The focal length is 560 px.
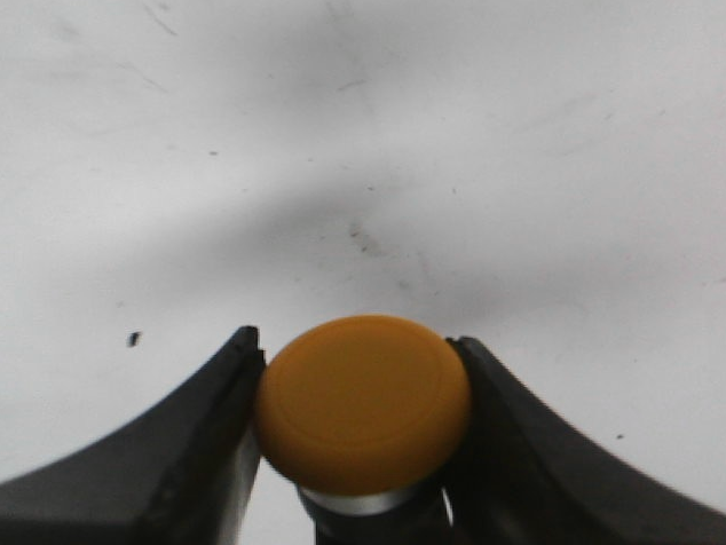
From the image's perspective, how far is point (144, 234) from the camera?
18.8cm

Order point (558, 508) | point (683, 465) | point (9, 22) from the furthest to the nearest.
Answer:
1. point (683, 465)
2. point (9, 22)
3. point (558, 508)

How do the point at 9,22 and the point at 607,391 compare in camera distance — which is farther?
the point at 607,391

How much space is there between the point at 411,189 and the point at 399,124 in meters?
0.022

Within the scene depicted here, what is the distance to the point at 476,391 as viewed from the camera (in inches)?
3.82

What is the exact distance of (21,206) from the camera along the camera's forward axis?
0.598 ft

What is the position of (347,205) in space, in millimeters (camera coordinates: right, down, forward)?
(-5, -23, 190)

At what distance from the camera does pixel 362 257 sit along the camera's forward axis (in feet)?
0.643

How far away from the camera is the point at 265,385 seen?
0.100 meters

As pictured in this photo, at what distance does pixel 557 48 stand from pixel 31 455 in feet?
0.758

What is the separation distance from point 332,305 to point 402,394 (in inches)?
4.29

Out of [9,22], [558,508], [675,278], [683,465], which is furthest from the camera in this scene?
[683,465]

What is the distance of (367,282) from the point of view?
0.199m

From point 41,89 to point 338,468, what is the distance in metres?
0.154

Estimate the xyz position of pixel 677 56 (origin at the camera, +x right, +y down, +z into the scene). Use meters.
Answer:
(0.103, -0.071, 0.183)

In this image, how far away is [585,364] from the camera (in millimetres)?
214

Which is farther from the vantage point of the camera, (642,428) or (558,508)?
(642,428)

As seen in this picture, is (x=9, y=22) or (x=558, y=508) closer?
(x=558, y=508)

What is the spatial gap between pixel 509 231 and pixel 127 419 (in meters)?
0.152

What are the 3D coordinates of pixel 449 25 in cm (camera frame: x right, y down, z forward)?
(2.7, -7.8, 17.4)

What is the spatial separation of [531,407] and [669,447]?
17.7cm

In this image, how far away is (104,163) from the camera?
0.591 feet

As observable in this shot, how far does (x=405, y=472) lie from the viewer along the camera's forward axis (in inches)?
3.41
